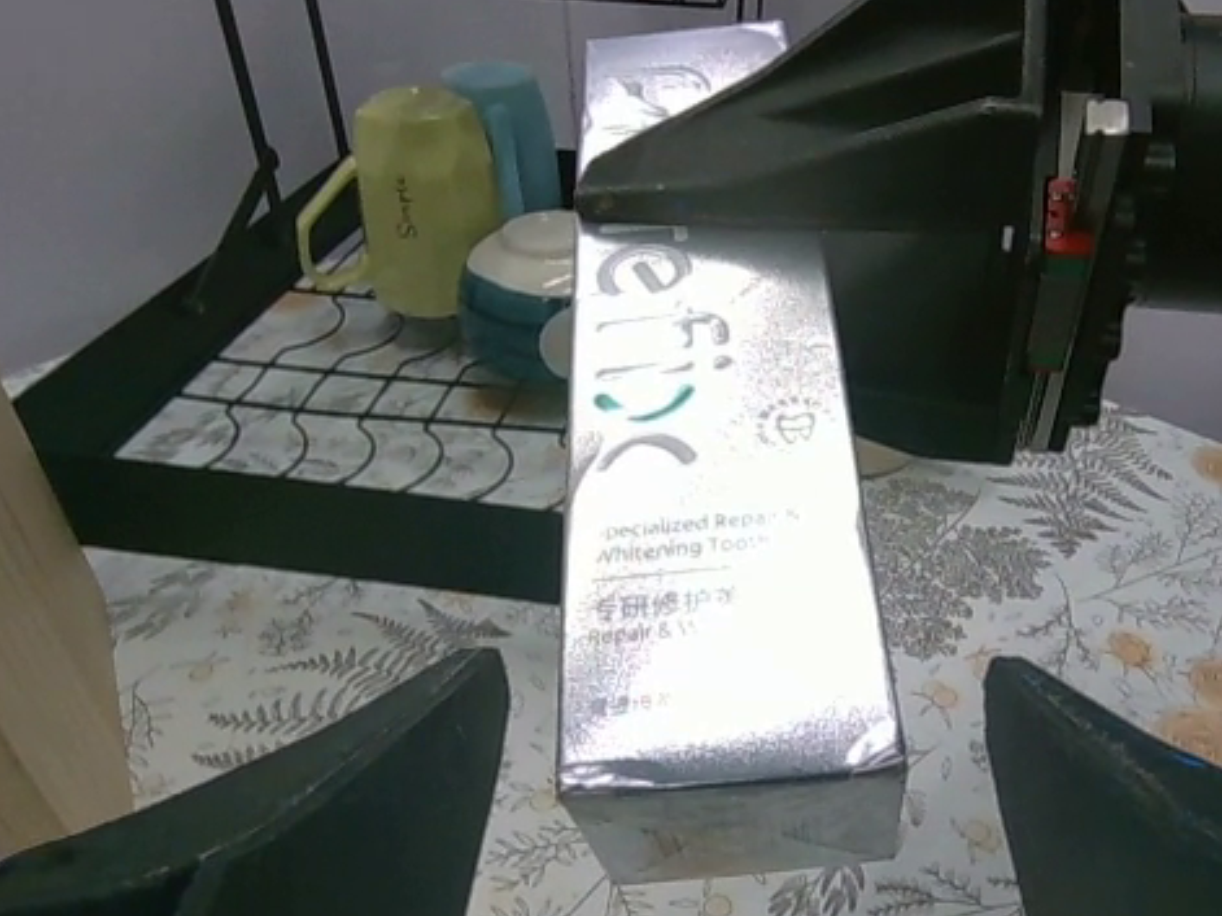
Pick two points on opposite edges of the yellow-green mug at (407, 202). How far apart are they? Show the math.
True span ≈ 11.7 cm
Edge pixels: (368, 281), (460, 98)
Span in the image = √((460 − 368)² + (281 − 98)²) = 205 px
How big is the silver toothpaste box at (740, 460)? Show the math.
True span ≈ 10.5 cm
Edge pixels: (728, 873), (748, 233)
Span in the image = √((748 − 728)² + (873 − 233)²) = 640 px
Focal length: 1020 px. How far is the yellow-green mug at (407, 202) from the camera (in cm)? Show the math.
Distance = focal length × true span ÷ span in the image = 1020 × 11.7 ÷ 205 = 58.2 cm
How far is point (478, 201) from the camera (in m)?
0.579
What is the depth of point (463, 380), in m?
0.558
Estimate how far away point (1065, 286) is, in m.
0.177
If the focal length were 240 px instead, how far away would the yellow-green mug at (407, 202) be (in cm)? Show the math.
Distance = focal length × true span ÷ span in the image = 240 × 11.7 ÷ 205 = 13.7 cm
